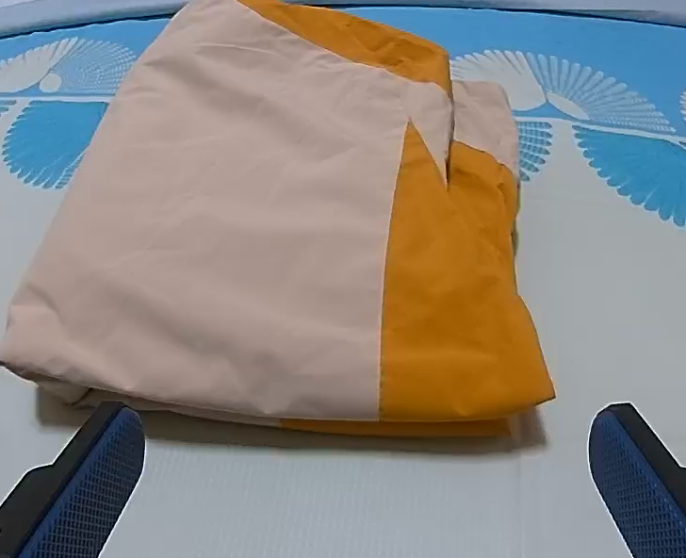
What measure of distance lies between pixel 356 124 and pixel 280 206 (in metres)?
0.096

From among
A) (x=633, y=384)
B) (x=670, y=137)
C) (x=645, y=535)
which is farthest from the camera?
(x=670, y=137)

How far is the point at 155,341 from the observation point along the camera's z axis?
0.284 metres

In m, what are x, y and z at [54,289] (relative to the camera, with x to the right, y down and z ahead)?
(-0.161, 0.008, 0.296)

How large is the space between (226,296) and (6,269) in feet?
0.750

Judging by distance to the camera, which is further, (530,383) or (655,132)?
(655,132)

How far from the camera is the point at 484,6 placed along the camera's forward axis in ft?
2.462

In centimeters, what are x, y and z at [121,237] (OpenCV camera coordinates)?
(-12.7, -2.3, 31.6)

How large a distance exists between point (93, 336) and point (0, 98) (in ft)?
1.591

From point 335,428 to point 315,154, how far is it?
0.569ft

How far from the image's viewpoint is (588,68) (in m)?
0.621

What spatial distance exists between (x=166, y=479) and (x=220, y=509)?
3.5 cm

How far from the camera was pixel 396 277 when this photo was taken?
30.3 cm

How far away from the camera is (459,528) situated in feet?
0.881

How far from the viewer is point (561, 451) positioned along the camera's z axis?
0.295 metres

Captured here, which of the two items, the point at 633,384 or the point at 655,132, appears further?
the point at 655,132

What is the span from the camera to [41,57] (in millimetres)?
669

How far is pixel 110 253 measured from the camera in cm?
30.8

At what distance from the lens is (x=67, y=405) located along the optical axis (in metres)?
0.319

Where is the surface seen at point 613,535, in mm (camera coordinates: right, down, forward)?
(139, 137, 258)

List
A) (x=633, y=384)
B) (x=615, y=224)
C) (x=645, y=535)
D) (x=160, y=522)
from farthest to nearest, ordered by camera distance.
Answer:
(x=615, y=224) → (x=633, y=384) → (x=160, y=522) → (x=645, y=535)

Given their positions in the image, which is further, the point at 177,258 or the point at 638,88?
the point at 638,88

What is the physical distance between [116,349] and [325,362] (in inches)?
4.28
